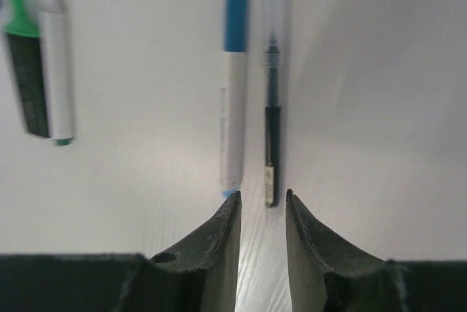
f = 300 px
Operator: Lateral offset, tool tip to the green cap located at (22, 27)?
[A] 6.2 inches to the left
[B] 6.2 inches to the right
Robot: A
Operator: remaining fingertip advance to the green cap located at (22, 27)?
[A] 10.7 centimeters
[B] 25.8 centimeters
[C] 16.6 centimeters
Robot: A
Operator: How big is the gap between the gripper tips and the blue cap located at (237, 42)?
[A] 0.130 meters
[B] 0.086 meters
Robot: B
